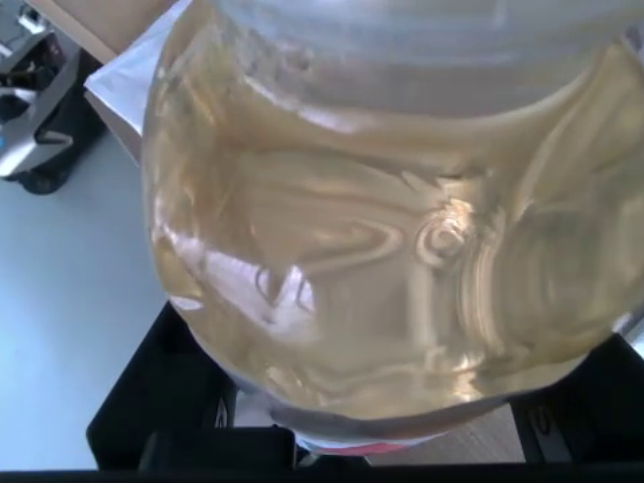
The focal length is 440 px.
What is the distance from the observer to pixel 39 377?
1274 millimetres

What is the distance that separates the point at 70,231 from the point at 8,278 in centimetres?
28.1

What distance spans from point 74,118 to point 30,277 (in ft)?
1.771

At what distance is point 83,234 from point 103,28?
104.6 centimetres

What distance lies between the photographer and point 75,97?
134.0 cm

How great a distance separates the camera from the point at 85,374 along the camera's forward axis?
1219mm

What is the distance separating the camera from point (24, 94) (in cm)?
136.3

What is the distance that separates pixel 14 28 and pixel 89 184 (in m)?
0.810

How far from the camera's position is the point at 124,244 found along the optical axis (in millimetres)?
1327

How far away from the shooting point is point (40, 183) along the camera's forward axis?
1.425 m

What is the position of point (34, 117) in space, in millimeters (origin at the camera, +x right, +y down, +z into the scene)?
(-875, -378, 1321)

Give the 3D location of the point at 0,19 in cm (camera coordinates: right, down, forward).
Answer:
(-132.4, -91.6, 178.6)

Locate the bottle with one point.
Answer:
(417, 242)

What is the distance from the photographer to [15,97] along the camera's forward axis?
1.377 metres

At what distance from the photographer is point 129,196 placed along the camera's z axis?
4.561 ft
